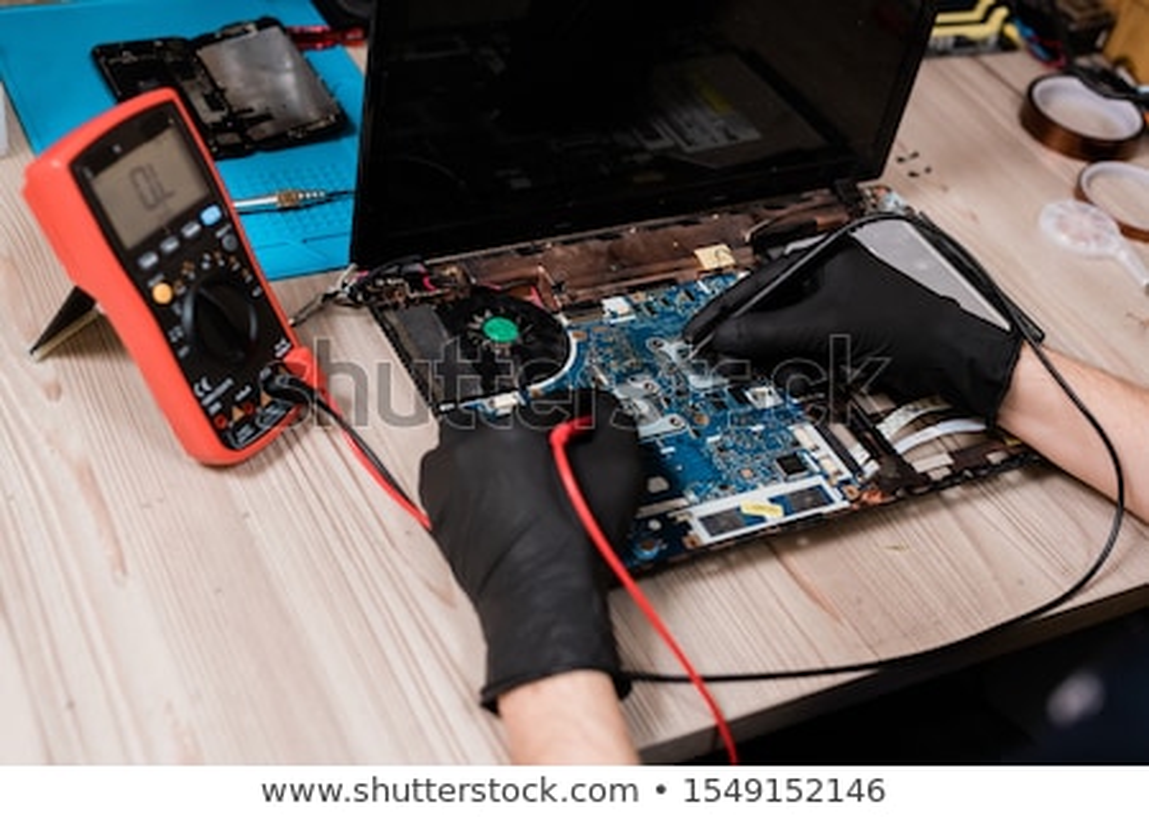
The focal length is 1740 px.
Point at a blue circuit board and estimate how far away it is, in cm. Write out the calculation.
Position in the image: (703, 430)
Edges: (603, 302), (782, 527)
Span in pixels = √((782 - 603)² + (527 - 302)²) = 288 px
Actual span ≈ 14.9 cm
Distance from the camera = focal length × actual span / span in pixels = 1740 × 14.9 / 288 = 90.0 cm
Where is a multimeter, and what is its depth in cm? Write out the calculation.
Position in the image: (169, 271)
Edges: (90, 121), (261, 448)
Span in pixels = √((261 - 90)² + (448 - 121)²) = 369 px
Actual span ≈ 17.5 cm
Distance from the camera = focal length × actual span / span in pixels = 1740 × 17.5 / 369 = 82.5 cm
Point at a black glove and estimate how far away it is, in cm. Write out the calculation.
Position in the image: (869, 330)
Edges: (716, 299), (1014, 361)
Span in pixels = √((1014 - 716)² + (361 - 299)²) = 304 px
Actual span ≈ 16.5 cm
Distance from the camera = focal length × actual span / span in pixels = 1740 × 16.5 / 304 = 94.4 cm
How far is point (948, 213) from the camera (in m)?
1.12
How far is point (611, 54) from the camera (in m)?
0.92
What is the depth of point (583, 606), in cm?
79.5
